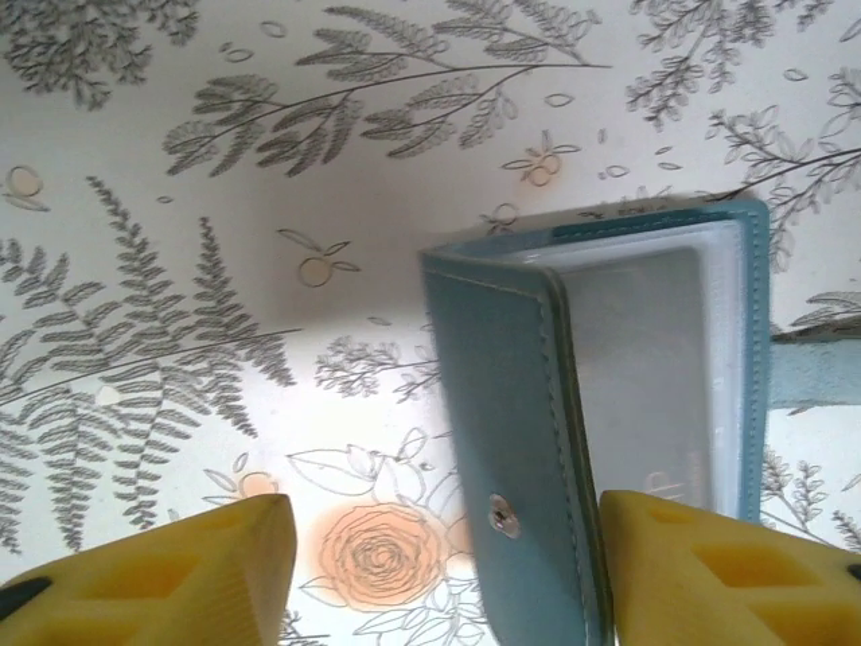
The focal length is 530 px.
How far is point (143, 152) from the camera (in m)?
0.13
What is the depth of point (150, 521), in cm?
15.5
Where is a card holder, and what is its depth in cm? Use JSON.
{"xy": [602, 346], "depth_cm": 14.3}
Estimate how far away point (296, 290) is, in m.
0.14
